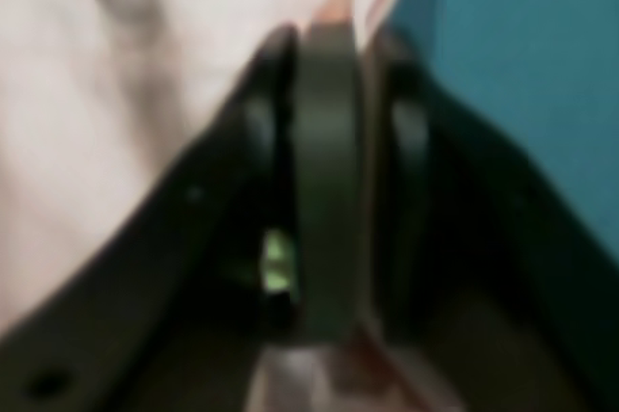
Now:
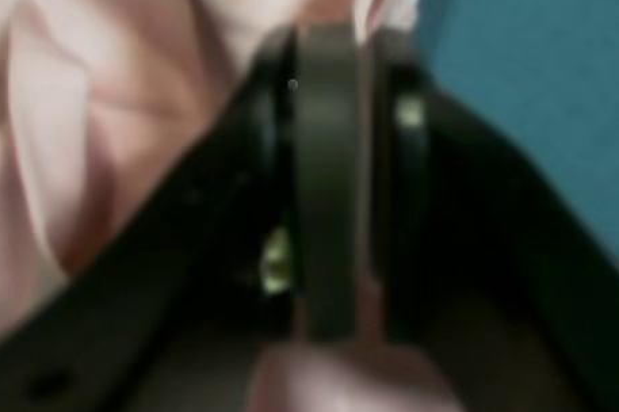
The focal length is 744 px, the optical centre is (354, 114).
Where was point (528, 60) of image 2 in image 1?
hidden
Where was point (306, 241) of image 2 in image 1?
on the gripper
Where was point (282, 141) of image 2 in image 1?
on the gripper
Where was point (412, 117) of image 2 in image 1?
on the gripper
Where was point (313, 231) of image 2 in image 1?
on the gripper
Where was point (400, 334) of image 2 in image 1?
on the gripper
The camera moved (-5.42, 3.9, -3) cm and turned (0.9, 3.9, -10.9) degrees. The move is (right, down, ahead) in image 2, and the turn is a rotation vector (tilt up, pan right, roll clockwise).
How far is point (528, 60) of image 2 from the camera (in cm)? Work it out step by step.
In image 1: hidden, so can't triangulate
Depth by eye ~ 15.6 cm
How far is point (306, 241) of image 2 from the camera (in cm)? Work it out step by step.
In image 1: it moves with the camera, so can't triangulate
Depth by eye ~ 9.4 cm
